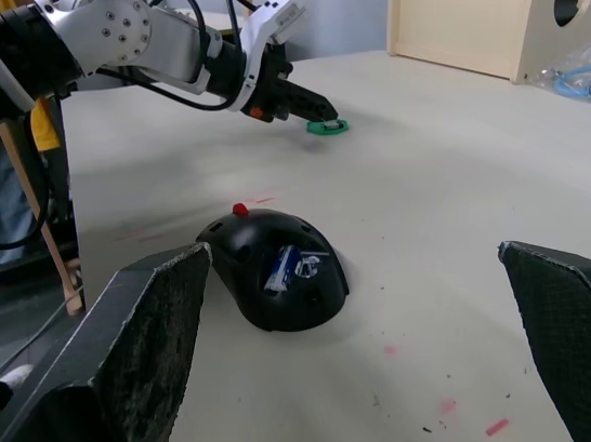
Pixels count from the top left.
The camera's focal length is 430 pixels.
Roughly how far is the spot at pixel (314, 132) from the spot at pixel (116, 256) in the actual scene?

approx. 26cm

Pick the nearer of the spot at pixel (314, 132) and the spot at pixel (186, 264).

the spot at pixel (186, 264)

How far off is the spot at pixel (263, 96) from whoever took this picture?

approx. 40cm

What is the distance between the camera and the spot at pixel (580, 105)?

approx. 50cm

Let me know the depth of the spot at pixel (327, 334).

approx. 21cm

